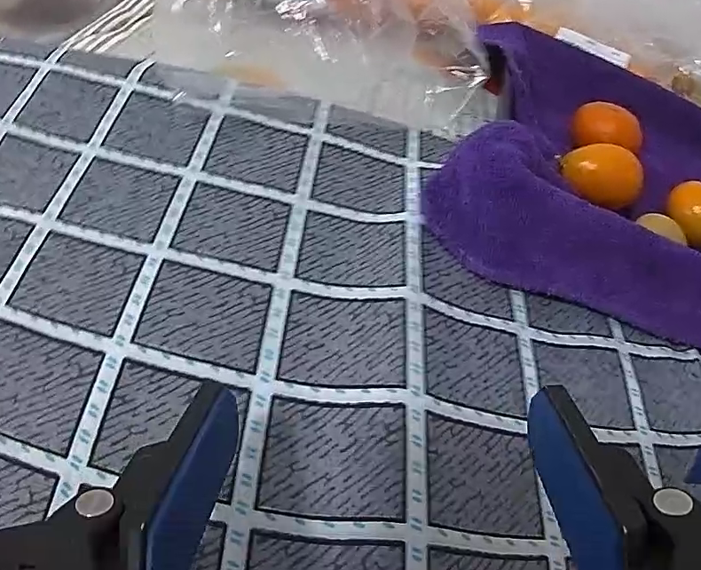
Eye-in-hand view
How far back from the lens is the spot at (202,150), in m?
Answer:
I'd say 0.202 m.
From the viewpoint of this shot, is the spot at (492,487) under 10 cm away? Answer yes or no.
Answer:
No
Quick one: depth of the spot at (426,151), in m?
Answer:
The depth is 0.236 m.
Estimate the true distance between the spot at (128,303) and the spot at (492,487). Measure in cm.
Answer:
Approximately 11.6 cm.
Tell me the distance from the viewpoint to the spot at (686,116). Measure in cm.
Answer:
It's 31.3 cm away.
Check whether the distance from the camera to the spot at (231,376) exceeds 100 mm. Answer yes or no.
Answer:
Yes
